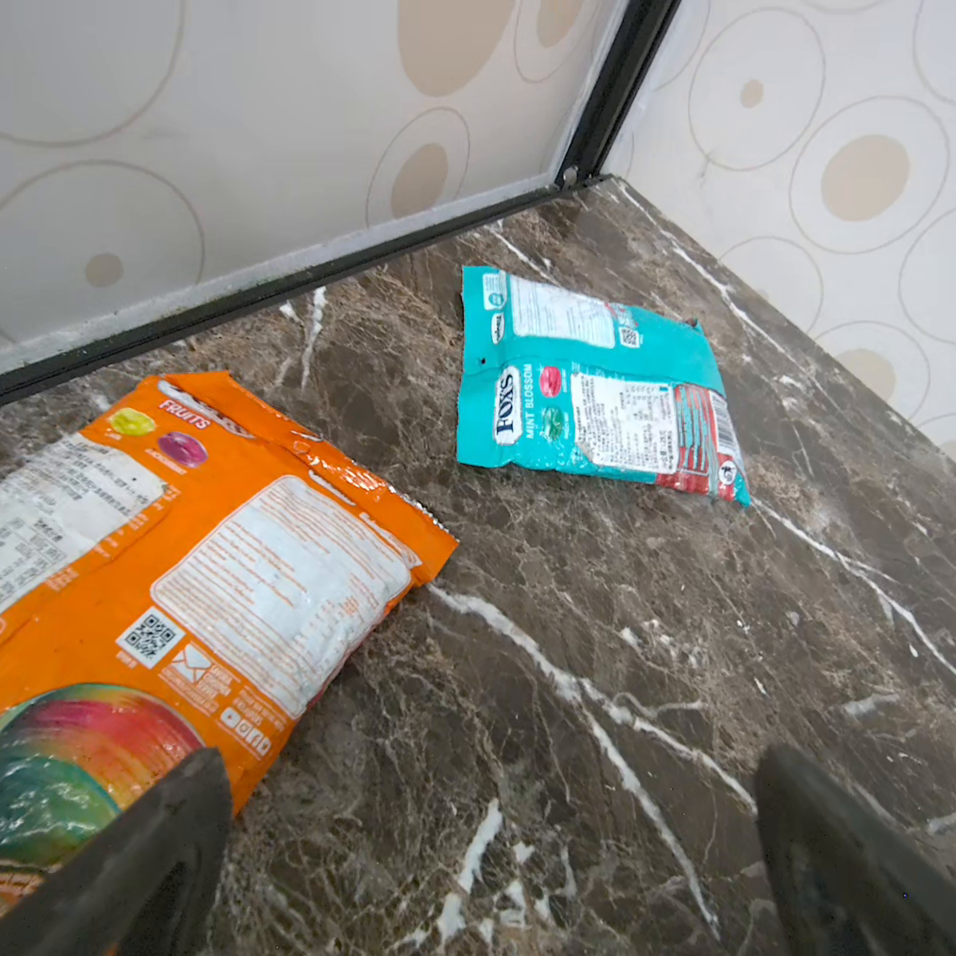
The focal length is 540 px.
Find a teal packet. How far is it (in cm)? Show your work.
Position in the image: (589, 389)
Opposite edges: (463, 363), (726, 402)
Size in pixels = sqrt((726 - 463)^2 + (402 - 363)^2) = 266 px
Real size: about 14.8 cm
Distance = focal length * real size / size in pixels = 540 * 14.8 / 266 = 30.0 cm
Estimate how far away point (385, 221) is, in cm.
40.5
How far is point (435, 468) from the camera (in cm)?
25.3
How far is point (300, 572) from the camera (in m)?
0.17
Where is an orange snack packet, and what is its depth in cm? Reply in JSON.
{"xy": [133, 609], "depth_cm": 14.9}
